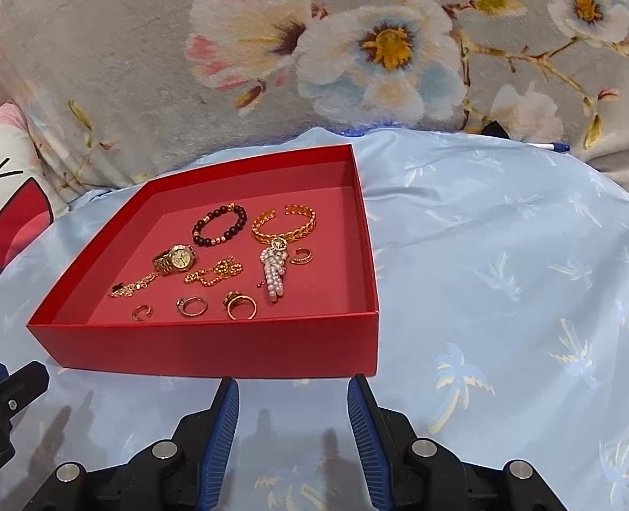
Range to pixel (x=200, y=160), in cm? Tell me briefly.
In camera coordinates, pixel (x=200, y=160) has a depth of 48.4 cm.

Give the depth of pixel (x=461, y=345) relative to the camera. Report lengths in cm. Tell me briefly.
Relative to the camera, pixel (x=461, y=345) sits at a depth of 17.9 cm.

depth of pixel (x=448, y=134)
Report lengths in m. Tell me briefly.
Measured from the camera, pixel (x=448, y=134) is 0.416 m away.

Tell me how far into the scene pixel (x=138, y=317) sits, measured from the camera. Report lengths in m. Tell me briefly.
The estimated depth of pixel (x=138, y=317) from the camera is 0.235 m.

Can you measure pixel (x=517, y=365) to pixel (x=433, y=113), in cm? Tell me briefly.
The real-world distance between pixel (x=517, y=365) and pixel (x=433, y=113) is approximately 37.5 cm.

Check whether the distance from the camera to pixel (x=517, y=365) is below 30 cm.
yes

